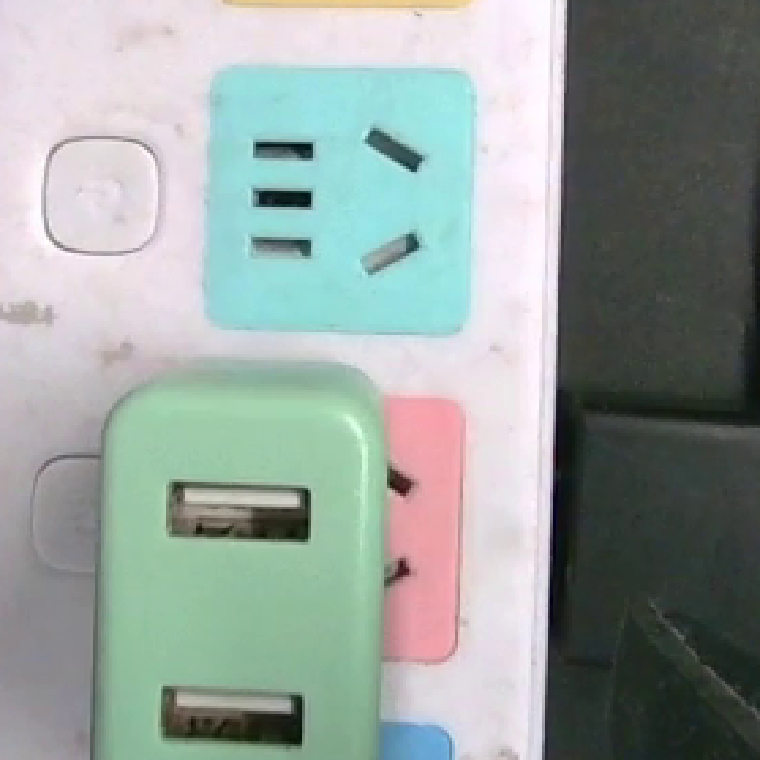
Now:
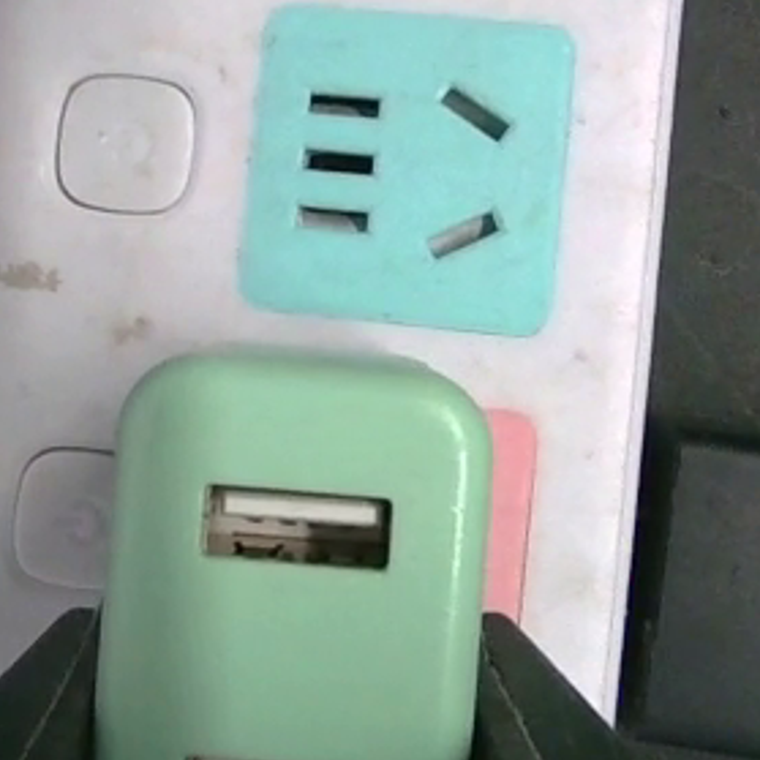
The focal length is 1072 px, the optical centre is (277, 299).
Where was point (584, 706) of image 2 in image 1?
on the gripper
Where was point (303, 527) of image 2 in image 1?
moved
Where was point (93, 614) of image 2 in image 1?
on the gripper
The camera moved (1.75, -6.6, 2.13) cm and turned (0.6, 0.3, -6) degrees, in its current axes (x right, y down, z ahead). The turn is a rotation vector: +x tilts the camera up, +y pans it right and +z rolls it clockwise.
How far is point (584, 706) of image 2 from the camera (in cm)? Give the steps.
Same point in image 1: it moves with the camera, so can't triangulate
Estimated depth: about 7.7 cm
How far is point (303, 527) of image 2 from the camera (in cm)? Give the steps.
Same point in image 1: it moved, so can't triangulate
Estimated depth: about 8.1 cm
